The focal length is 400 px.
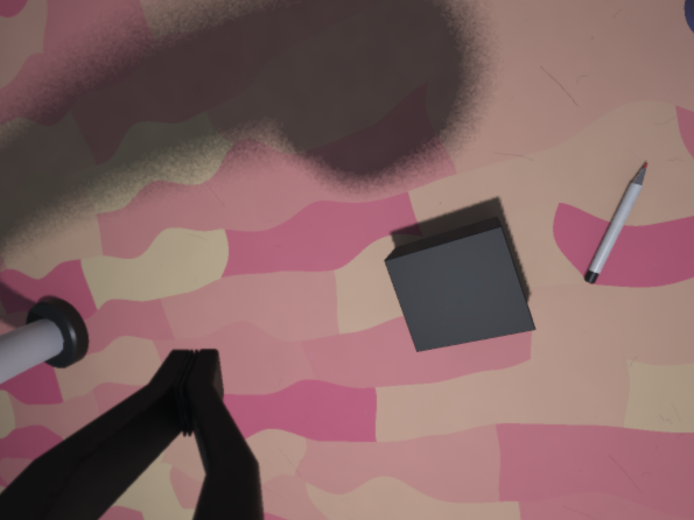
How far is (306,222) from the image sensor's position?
36.1cm

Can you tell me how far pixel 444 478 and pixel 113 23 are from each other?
1.762 ft

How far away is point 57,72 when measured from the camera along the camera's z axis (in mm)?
401

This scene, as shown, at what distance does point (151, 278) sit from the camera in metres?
0.427

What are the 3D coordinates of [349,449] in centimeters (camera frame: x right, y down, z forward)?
(0.0, 18.9, 40.3)

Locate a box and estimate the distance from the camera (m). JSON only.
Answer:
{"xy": [460, 287], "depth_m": 0.287}

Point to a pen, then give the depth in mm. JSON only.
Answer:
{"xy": [615, 226], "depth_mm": 292}

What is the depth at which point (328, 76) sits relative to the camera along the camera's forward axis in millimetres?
326

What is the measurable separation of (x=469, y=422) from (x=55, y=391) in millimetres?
538

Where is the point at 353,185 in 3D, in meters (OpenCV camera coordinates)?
(0.004, -0.063, 0.341)

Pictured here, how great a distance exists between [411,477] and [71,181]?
48.1cm

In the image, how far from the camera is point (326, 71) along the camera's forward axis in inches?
12.82

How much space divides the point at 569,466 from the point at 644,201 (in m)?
0.215

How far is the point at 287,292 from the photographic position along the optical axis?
38.3cm

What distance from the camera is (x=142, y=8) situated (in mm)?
357

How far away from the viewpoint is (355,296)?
36.4 cm

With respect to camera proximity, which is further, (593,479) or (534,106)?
(593,479)
